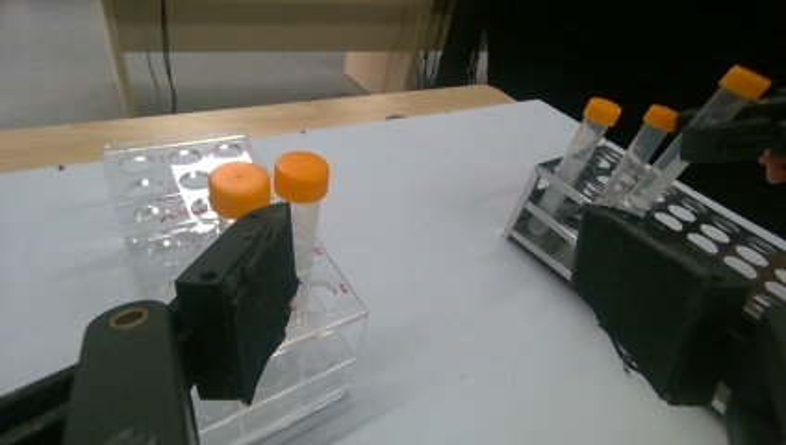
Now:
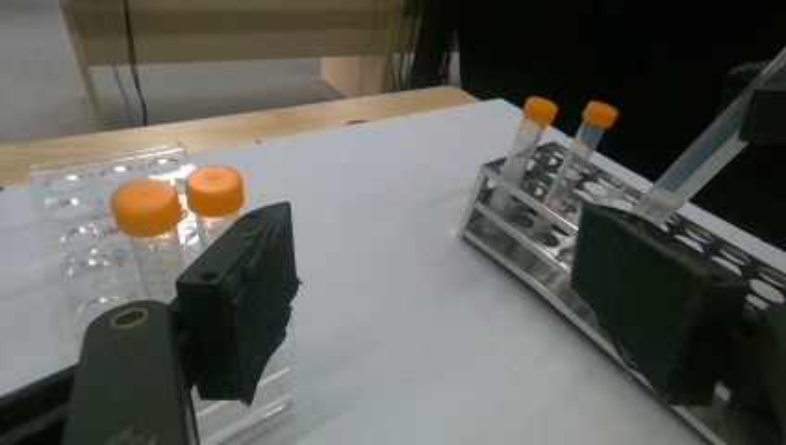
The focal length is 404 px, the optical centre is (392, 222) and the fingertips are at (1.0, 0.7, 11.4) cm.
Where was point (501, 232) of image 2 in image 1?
[550, 233]
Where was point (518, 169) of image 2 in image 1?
[573, 170]
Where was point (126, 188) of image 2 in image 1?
[222, 170]
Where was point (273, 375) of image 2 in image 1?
[336, 366]
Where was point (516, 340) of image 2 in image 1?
[565, 341]
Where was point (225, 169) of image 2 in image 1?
[311, 156]
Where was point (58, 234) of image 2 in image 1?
[128, 214]
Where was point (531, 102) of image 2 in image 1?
[594, 103]
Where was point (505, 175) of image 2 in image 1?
[559, 175]
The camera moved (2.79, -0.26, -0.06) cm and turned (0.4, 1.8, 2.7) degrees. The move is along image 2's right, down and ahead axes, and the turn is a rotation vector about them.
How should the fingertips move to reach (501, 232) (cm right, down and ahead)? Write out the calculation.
Match in image 1: (550, 233)
Lens distortion: small
Without the rotation = (550, 233) rotated by (-0.4, -1.8, -2.7) degrees = (536, 229)
Parallax in x = 536 − 501 = 35 px
Pixels from centre = 536 − 392 = 144 px
Depth = (focal length × move right − pixels from centre × move ahead) / parallax = (404 × 2.79 − 144 × (-0.06)) / 35 = (1127.16 − (-8.64)) / 35 = 1135.8 / 35 = 32.5 cm
Right of the camera = (x − centre x) × depth / focal length = (501 − 392) × 32.5 / 404 = 8.8 cm
Down from the camera = (y − centre y) × depth / focal length = (232 − 222) × 32.5 / 404 = 0.8 cm
Offset = (right, down, depth) − fingertips = (8.8, 0.8, 32.5) − (1.0, 0.7, 11.4) = (7.8, 0.1, 21.1) cm
Between the fingers? no
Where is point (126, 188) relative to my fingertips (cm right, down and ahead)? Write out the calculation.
Match in image 1: (222, 170)
Lens distortion: small
Without the rotation = (222, 170) rotated by (-0.4, -1.8, -2.7) degrees = (205, 181)
Parallax in x = 205 − 126 = 79 px
Pixels from centre = 205 − 392 = -187 px
Depth = (focal length × move right − pixels from centre × move ahead) / parallax = (404 × 2.79 − (-187) × (-0.06)) / 79 = (1127.16 − 11.22) / 79 = 1115.94 / 79 = 14.1 cm
Right of the camera = (x − centre x) × depth / focal length = (126 − 392) × 14.1 / 404 = -9.3 cm
Down from the camera = (y − centre y) × depth / focal length = (188 − 222) × 14.1 / 404 = -1.2 cm
Offset = (right, down, depth) − fingertips = (-9.3, -1.2, 14.1) − (1.0, 0.7, 11.4) = (-10.3, -1.9, 2.7) cm
Between the fingers? no
